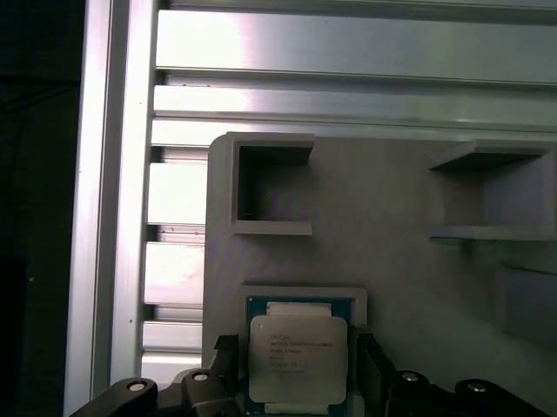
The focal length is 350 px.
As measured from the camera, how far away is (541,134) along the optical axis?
17.7 centimetres

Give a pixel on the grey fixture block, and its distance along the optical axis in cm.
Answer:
(392,218), 16.8 cm

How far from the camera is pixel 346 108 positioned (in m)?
0.177

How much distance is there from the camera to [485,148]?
0.131 metres

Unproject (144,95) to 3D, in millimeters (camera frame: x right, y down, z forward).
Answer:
(-68, -60, 176)

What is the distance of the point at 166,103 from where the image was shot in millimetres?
177

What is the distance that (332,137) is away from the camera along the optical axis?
0.170 meters

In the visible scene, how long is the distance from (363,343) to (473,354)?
0.212 ft

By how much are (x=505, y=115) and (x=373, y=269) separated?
10.6 centimetres

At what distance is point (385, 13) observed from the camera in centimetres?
17.9

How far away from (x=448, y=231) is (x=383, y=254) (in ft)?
0.103

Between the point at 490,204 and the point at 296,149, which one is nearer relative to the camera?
the point at 296,149

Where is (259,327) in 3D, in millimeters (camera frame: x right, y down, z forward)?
(-7, 50, 150)

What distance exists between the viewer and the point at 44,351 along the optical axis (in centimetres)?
99.8

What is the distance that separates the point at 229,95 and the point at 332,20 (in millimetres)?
66

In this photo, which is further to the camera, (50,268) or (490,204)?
(50,268)

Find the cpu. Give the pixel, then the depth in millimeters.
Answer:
(298, 356), 147 millimeters

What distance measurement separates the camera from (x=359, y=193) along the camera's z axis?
0.552ft

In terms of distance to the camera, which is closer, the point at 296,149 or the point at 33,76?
the point at 296,149
